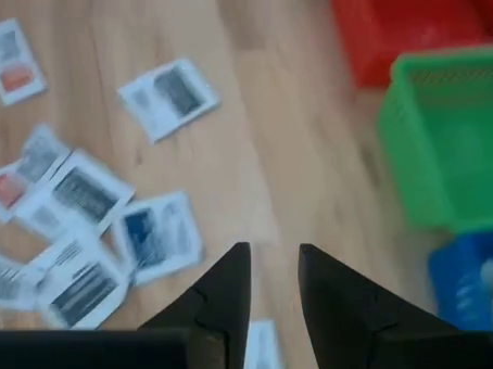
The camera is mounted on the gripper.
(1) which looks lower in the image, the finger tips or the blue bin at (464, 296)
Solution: the blue bin at (464, 296)
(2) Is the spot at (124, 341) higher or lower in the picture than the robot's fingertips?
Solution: lower
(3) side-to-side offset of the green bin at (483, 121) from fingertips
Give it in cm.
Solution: right 18.1cm
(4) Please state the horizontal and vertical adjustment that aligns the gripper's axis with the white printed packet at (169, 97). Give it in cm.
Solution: left 6.3cm and up 3.3cm
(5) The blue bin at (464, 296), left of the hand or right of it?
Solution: right
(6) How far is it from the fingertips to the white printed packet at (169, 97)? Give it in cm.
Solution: roughly 18.4cm
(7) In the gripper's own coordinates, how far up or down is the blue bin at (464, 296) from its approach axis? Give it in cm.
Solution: down 7.0cm
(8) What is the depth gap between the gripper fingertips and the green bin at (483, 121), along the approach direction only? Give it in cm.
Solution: roughly 18.7cm
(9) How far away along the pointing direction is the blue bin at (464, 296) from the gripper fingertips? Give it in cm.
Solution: roughly 7.5cm
